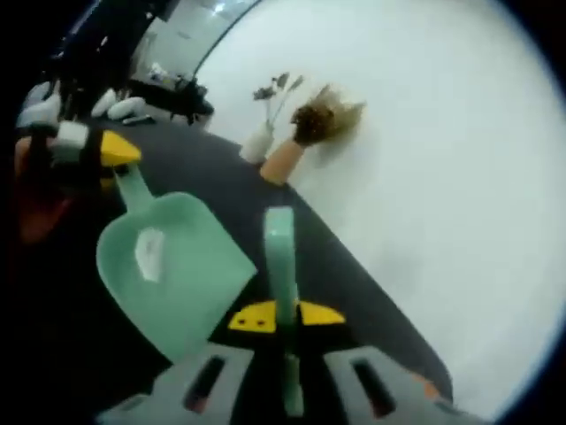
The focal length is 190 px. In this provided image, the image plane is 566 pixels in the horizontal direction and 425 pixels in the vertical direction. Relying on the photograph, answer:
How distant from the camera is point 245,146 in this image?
1.806 ft

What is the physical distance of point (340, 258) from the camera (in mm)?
435

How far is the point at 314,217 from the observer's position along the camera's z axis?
0.55m

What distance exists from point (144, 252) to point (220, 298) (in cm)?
8.2

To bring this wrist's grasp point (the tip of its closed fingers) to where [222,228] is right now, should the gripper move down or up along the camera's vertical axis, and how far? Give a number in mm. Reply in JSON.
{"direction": "up", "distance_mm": 39}

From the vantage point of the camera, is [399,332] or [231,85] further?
[231,85]

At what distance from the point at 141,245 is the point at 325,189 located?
1.723 feet

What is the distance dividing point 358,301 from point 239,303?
253mm

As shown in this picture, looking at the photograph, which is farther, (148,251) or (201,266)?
(201,266)

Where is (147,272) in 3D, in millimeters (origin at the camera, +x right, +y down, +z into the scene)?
(-122, 49, 117)

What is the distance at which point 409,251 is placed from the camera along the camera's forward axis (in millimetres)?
417

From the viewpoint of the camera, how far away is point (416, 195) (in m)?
0.41

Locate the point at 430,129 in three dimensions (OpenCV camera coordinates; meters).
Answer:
(0.400, -0.241, 0.380)

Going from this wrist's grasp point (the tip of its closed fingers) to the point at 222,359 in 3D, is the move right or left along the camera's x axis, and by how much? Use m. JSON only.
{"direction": "left", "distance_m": 0.036}

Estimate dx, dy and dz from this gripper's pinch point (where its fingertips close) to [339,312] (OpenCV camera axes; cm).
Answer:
(6.6, 10.1, 13.3)

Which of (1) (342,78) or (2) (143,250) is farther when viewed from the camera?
(1) (342,78)

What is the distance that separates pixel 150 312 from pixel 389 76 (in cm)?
78.7

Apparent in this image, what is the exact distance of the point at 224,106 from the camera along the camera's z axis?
0.98 meters

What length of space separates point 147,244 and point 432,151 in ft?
2.00

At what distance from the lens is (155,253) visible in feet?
0.43

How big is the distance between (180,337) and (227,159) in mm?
444

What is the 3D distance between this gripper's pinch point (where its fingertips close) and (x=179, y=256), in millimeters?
117

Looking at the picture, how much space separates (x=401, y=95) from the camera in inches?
16.61

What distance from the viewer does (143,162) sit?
0.751 ft

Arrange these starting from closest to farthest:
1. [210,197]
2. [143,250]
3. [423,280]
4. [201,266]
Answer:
1. [143,250]
2. [201,266]
3. [210,197]
4. [423,280]

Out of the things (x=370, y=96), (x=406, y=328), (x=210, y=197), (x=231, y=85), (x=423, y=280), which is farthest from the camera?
(x=231, y=85)

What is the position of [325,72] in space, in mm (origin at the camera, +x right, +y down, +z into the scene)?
(139, -576, 585)
